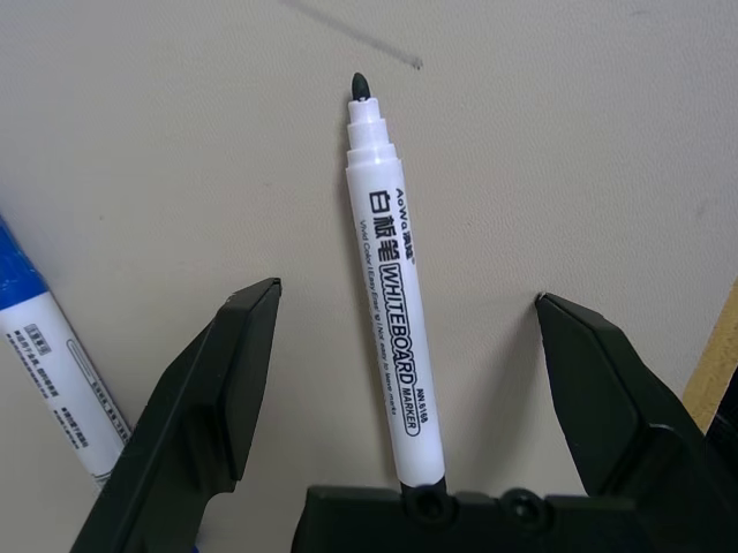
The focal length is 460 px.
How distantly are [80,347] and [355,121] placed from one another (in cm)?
10.4

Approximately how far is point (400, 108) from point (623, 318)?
0.090 metres

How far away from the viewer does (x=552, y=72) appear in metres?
0.116

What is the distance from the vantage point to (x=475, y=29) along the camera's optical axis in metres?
0.113

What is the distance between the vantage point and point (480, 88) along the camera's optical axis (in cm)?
11.7

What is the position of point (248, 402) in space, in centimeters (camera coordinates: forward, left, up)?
(10.0, 2.7, -2.8)

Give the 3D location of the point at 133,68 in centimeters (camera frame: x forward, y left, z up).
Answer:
(11.5, 6.0, 5.4)

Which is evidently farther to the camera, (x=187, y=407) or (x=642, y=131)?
(x=642, y=131)

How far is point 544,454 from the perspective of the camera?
0.148 metres

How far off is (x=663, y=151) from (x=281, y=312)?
11.5cm

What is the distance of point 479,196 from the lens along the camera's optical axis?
12.5cm

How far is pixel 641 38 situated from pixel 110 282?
0.518ft

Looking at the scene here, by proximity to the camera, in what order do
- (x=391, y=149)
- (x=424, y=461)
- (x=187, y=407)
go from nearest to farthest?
(x=187, y=407)
(x=391, y=149)
(x=424, y=461)

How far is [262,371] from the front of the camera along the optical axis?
11.1cm

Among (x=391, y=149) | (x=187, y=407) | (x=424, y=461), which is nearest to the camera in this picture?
(x=187, y=407)

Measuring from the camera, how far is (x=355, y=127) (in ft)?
0.363

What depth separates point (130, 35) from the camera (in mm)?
113

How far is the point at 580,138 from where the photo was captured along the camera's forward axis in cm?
12.1

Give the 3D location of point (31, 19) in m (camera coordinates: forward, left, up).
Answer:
(0.112, 0.083, 0.064)

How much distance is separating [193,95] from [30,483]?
138mm

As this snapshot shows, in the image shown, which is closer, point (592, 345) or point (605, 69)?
point (592, 345)

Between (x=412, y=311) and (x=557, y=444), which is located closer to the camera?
(x=412, y=311)

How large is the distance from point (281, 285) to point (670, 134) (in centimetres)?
11.4
